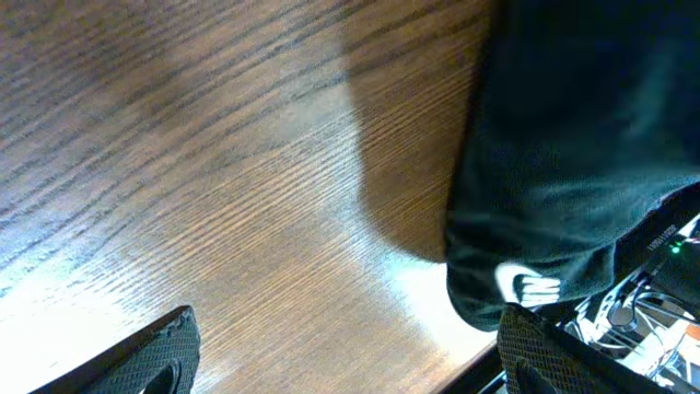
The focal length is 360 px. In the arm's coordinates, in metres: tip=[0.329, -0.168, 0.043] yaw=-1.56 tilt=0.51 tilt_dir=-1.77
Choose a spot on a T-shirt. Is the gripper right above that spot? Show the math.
T-shirt: at (580, 154)
Where the gripper would land: (278, 214)
Error right in the picture ≈ 0.113 m
Error up in the picture ≈ 0.020 m
Picture right, in the arm's axes = (cos(yaw), sin(yaw)) = (cos(-1.56), sin(-1.56)) = (0.011, -1.000)
Picture up, in the arm's axes = (-sin(yaw), cos(yaw)) = (1.000, 0.011)
Move = error right · picture right + error up · picture up = 0.113 · (0.011, -1.000) + 0.020 · (1.000, 0.011) = (0.021, -0.113) m
Target = tip + move = (0.329, -0.168) + (0.021, -0.113) = (0.350, -0.281) m
Distance to move = √(0.021² + (-0.113)²) = 0.115 m
Lined up (within 0.02 m)? 0.115 ≥ 0.02, so no
